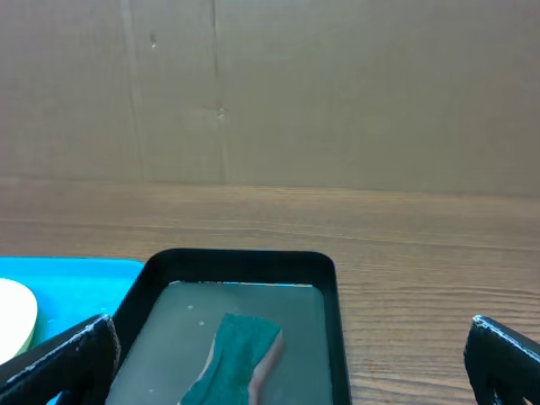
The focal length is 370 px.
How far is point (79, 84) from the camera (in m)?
0.599
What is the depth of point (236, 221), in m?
0.525
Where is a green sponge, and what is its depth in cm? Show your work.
Pixel: (245, 348)
Opposite edges: (209, 355), (262, 382)
Size in the image = sqrt((262 - 209)^2 + (382 - 355)^2) = 59 px
Real size: about 4.5 cm
Distance = focal length * real size / size in the image = 370 * 4.5 / 59 = 28.2 cm
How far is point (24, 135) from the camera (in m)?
0.646
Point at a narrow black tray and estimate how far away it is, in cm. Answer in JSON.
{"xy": [178, 264], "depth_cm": 38.9}
